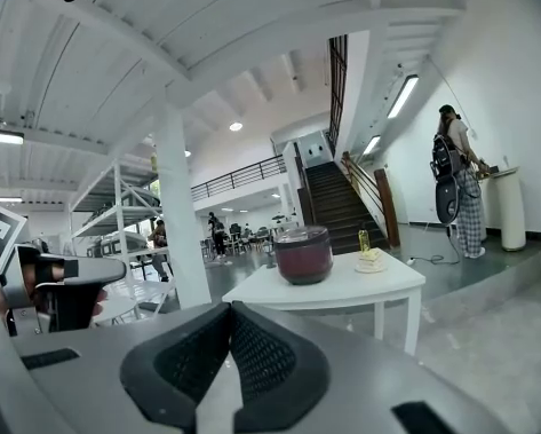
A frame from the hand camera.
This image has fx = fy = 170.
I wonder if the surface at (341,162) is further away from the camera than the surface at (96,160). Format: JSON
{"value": true}

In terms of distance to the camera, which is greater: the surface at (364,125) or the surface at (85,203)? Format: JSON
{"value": "surface at (364,125)"}

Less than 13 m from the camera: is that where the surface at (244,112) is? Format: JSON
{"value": true}

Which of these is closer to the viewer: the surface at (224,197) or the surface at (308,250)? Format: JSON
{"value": "surface at (308,250)"}

